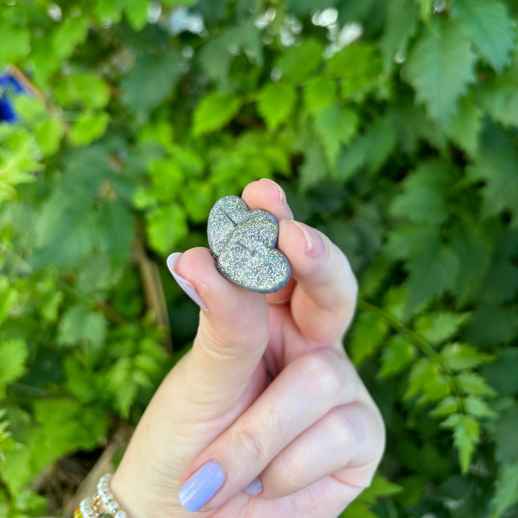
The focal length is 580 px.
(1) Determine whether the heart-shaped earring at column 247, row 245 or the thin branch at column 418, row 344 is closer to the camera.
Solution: heart-shaped earring
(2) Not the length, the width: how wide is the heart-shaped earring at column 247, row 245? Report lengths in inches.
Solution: 0.9
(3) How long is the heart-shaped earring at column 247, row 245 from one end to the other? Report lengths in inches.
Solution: 1.2
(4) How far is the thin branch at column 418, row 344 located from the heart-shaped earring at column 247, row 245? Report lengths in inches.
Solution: 6.5
